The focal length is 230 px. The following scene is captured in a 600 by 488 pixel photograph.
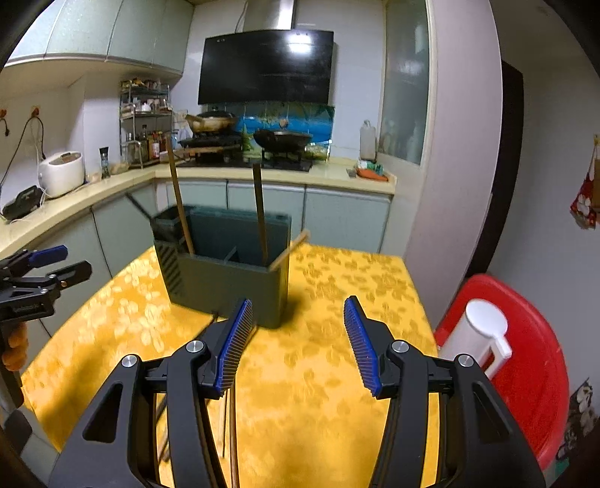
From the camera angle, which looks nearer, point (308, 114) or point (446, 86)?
point (446, 86)

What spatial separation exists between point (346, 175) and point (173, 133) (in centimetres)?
126.0

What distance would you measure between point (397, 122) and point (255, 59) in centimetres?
92.7

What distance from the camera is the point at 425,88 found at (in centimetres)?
57.0

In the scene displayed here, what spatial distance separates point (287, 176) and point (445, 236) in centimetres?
69.2

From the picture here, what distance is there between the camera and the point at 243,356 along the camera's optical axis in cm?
29.4

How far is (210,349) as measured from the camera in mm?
78

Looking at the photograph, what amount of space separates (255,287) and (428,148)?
26.25 inches

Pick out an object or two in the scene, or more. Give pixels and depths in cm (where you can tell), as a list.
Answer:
- table [338,394]: 25.0 cm
- red stool [525,360]
- white lidded jug [476,334]: 37.2 cm
- dark green utensil holder [229,270]: 30.3 cm

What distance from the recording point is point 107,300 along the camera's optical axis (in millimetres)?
338

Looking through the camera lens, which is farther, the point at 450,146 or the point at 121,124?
the point at 121,124

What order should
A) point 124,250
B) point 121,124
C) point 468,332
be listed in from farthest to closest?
point 121,124 → point 124,250 → point 468,332

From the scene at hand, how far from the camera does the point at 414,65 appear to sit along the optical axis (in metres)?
0.637

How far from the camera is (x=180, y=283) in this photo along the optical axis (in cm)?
34.1

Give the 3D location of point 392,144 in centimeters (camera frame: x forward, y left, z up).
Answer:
(103.6, -48.9, 52.6)

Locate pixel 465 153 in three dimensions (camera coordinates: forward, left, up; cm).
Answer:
(57.9, -56.2, 31.2)

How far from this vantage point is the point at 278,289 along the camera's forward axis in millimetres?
313

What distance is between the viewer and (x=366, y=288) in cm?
45.7
